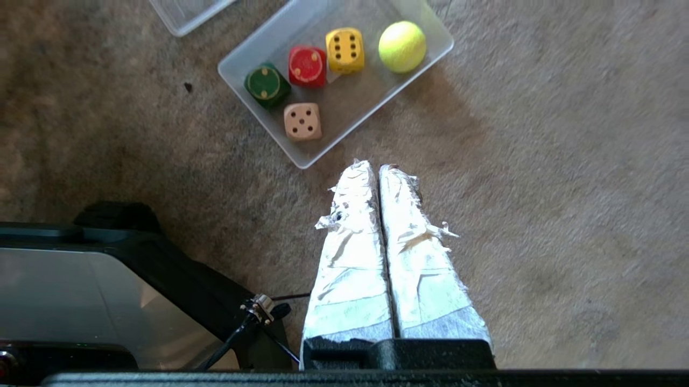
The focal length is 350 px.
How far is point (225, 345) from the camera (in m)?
0.334
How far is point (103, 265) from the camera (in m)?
0.313
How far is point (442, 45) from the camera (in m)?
0.461
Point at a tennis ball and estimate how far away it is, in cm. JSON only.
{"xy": [402, 46], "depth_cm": 46.7}
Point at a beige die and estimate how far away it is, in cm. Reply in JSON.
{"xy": [302, 121], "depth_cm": 49.4}
